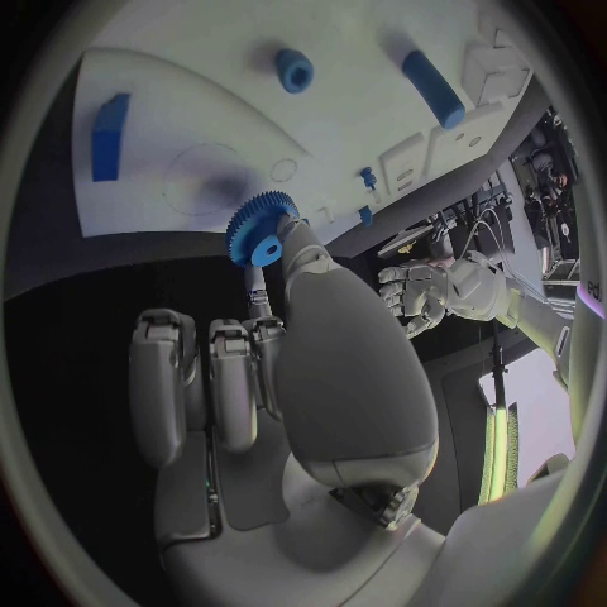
Estimate the camera's range to the spot at pixel 182,187. Give it in inches.

3.7 inches.

How do the spot at pixel 318,186 and the spot at pixel 318,210 compare, which is closer to the camera?

The spot at pixel 318,186.

depth of the spot at pixel 234,124
Give it in inches.

2.9 inches.

